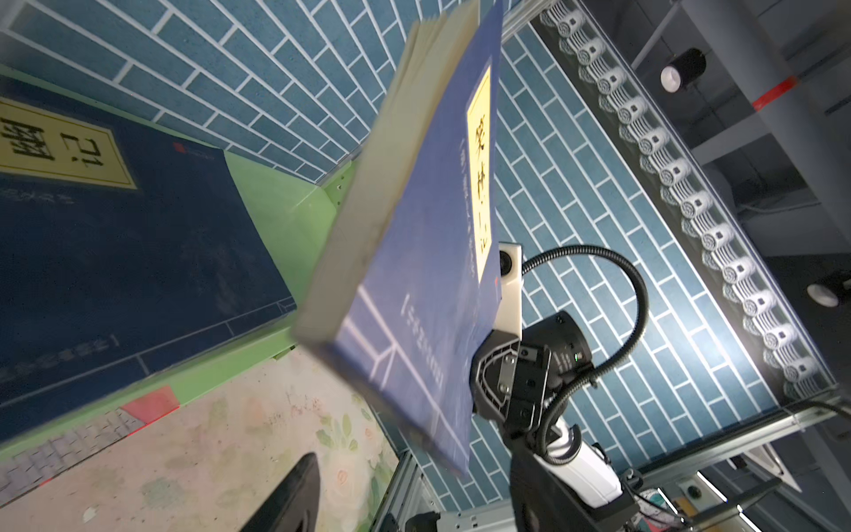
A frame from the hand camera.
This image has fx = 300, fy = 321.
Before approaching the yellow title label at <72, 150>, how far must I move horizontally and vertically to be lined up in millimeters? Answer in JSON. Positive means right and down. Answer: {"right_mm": -154, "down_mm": -81}
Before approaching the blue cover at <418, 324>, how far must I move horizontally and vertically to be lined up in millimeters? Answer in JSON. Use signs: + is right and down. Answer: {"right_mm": 2, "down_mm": -48}
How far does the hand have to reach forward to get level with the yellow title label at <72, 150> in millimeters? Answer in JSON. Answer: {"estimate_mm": 90}
